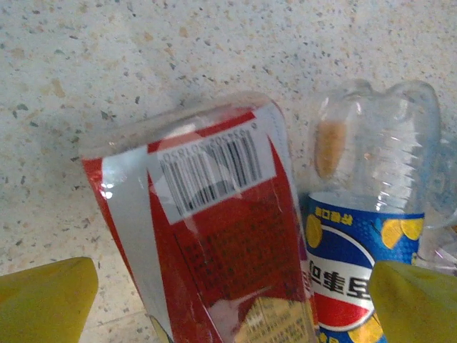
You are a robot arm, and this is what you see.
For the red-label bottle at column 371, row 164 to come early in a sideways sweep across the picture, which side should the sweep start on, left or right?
Right
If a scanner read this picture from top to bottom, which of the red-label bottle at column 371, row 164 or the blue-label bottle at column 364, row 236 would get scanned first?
The red-label bottle
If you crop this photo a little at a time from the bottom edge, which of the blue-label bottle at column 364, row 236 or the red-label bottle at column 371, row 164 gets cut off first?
The blue-label bottle
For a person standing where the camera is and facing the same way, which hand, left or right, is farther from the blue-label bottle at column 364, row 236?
Left
